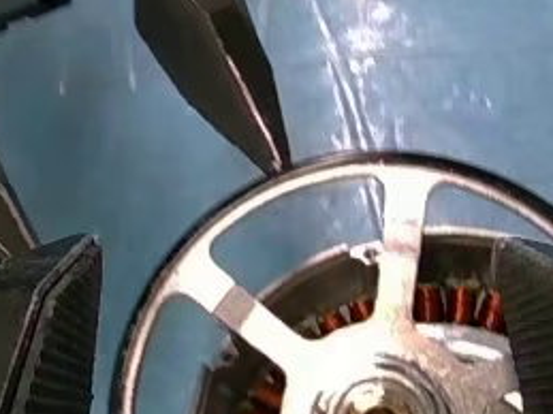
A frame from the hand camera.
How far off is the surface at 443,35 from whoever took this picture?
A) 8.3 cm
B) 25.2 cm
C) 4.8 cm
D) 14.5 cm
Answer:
B)
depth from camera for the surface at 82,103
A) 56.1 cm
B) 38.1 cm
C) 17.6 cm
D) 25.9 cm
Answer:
D)
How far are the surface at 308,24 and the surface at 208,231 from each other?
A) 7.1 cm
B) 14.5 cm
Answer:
B)
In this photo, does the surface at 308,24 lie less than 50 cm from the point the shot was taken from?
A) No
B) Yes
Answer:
B)
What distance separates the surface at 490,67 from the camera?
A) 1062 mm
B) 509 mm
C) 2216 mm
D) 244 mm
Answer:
D)
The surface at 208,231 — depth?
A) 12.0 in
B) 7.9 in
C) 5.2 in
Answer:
C)
